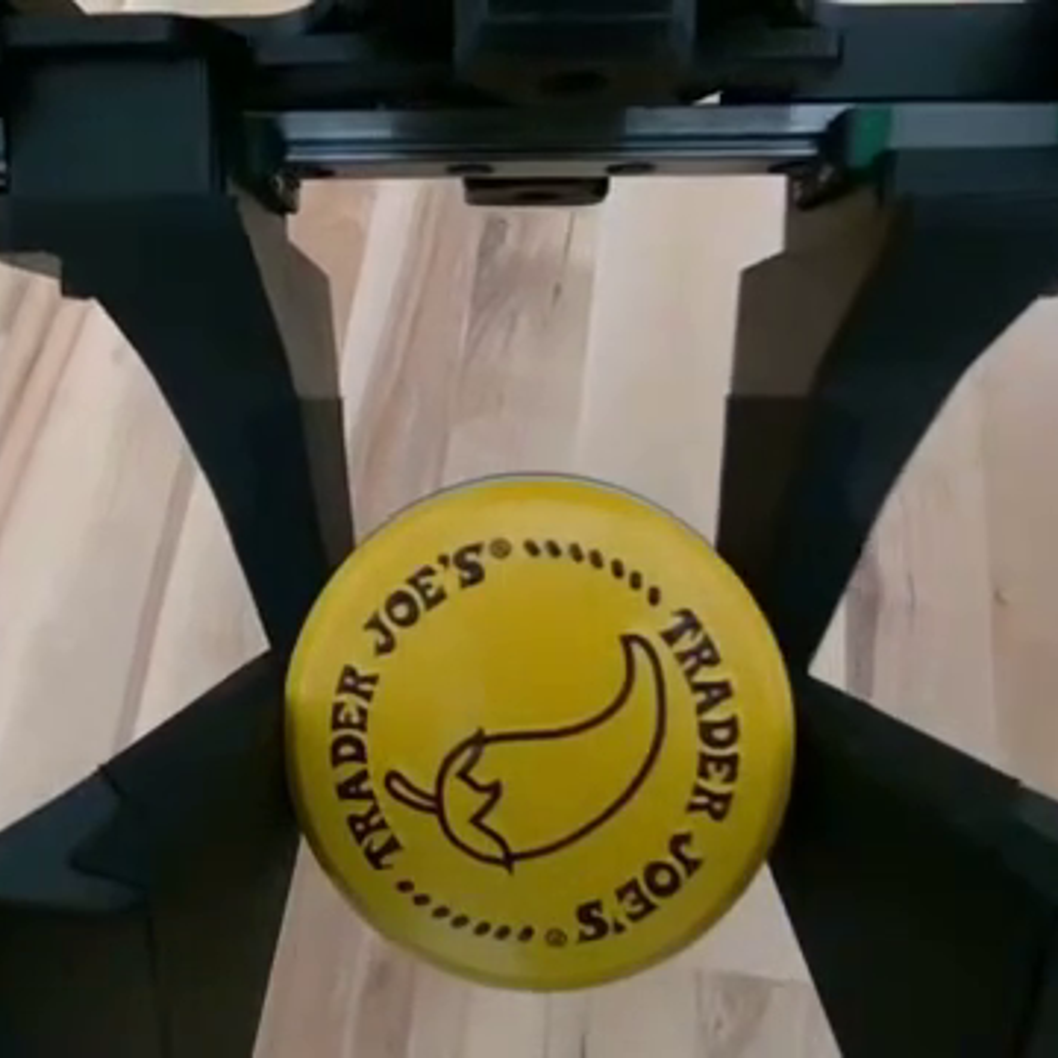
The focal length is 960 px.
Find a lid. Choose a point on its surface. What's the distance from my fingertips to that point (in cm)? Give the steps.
Where the fingertips would meet: pixel (535, 699), depth ≈ 10.9 cm
Lid: pixel (539, 692), depth ≈ 8.8 cm
Ahead = object depth − fingertip depth = 8.8 − 10.9 = -2.1 cm
Right of the fingertips ≈ -0.2 cm
Down from the fingertips ≈ -0.4 cm
Total distance = √(ahead² + right² + down²) = √((-2.1)² + (-0.2)² + (-0.4)²) = 2.1 cm
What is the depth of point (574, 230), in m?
0.361
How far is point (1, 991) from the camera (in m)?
0.043
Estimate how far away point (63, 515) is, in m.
0.339
